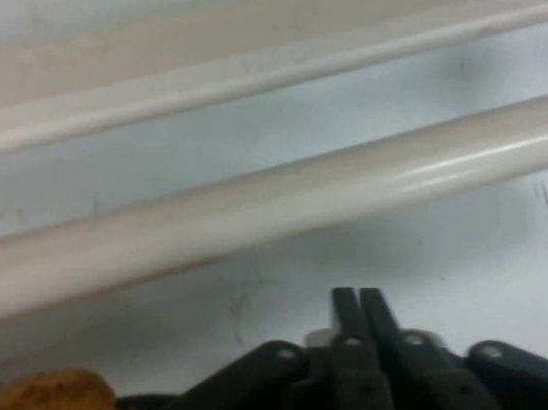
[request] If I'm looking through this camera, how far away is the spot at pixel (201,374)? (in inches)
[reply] approx. 10.7in
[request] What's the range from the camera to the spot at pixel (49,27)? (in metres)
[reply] approx. 0.303m
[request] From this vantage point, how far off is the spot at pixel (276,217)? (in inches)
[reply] approx. 6.7in
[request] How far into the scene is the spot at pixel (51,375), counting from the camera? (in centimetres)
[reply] approx. 18.8cm
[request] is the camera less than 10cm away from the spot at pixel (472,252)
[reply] nope
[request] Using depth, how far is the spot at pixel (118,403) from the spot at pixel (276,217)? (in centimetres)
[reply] approx. 8.5cm
